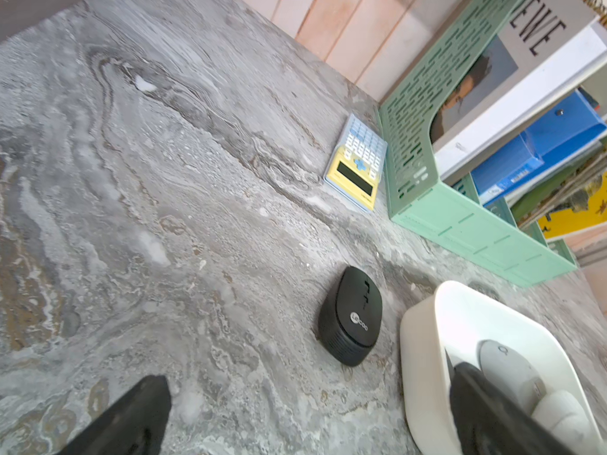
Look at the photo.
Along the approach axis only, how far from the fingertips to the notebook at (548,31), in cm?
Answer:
29cm.
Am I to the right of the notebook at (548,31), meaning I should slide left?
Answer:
No.
